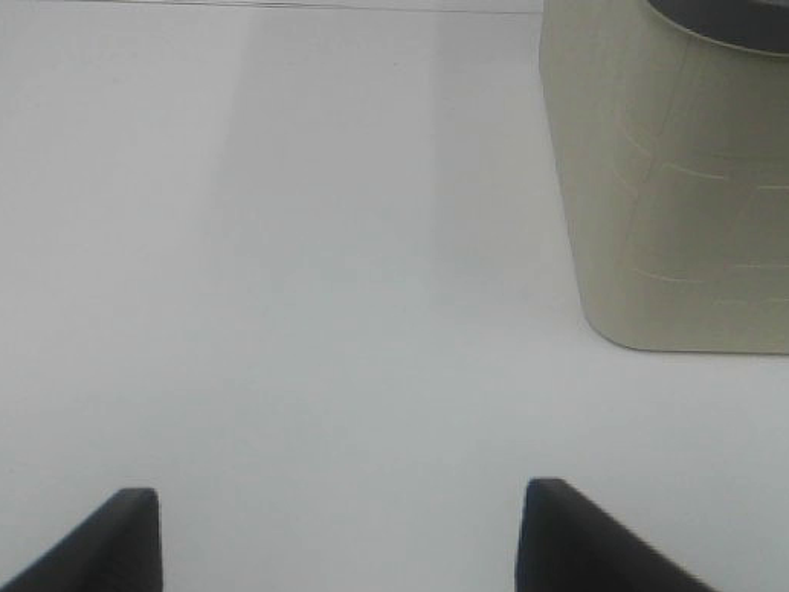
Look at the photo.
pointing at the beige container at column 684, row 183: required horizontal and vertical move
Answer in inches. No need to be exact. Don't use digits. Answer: right six inches / up one inch
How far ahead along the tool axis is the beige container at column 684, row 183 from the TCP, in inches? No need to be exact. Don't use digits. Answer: nine inches
